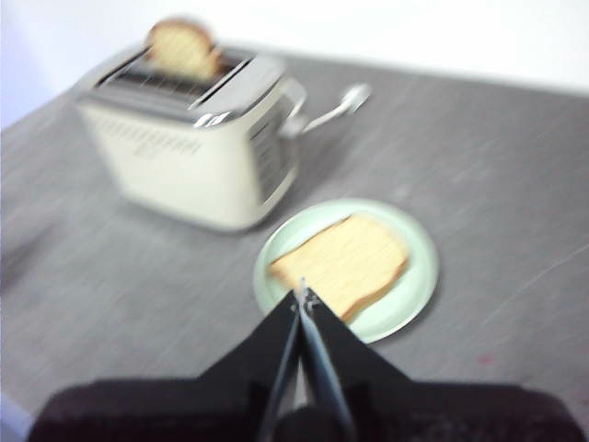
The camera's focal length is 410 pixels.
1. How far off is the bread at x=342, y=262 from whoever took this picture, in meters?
Somewhere near 0.481 meters.
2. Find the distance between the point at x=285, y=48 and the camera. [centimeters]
Around 92.6 centimeters.
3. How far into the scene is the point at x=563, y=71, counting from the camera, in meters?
The depth is 0.702 meters.
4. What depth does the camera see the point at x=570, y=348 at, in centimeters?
The point at x=570, y=348 sits about 40.5 centimeters away.
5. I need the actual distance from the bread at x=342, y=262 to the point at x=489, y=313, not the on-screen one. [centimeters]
That's roughly 16.3 centimeters.
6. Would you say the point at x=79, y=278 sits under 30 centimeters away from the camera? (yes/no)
no
